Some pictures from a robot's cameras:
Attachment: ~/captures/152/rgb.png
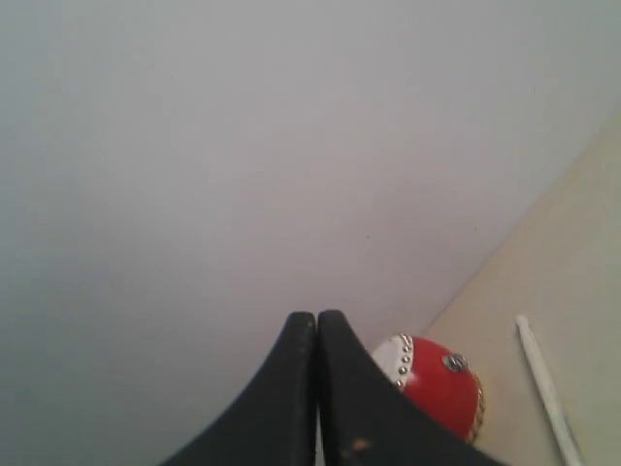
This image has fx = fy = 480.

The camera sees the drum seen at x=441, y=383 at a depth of 49.5 cm.
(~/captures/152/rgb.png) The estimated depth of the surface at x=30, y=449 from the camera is 90.1 cm.
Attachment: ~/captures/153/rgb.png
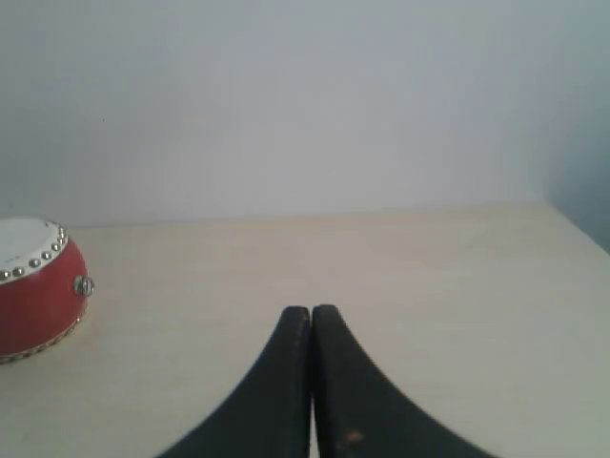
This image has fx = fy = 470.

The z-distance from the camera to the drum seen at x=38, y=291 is 44.6 cm.
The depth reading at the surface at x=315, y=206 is 67.1 cm.
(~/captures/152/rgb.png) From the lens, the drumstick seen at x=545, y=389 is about 41.4 cm away.
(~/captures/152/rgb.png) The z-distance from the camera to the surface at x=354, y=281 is 69.8 cm.
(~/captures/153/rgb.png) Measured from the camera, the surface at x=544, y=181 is 67.6 cm away.
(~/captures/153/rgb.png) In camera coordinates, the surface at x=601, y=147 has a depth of 65.1 cm.
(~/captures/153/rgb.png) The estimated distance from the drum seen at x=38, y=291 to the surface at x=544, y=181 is 64.7 cm.
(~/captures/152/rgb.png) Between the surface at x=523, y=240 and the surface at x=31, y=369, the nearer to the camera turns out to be the surface at x=523, y=240.
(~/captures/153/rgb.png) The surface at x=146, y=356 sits 45.1 cm from the camera.
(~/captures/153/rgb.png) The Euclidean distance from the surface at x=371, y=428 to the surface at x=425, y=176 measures 61.6 cm.
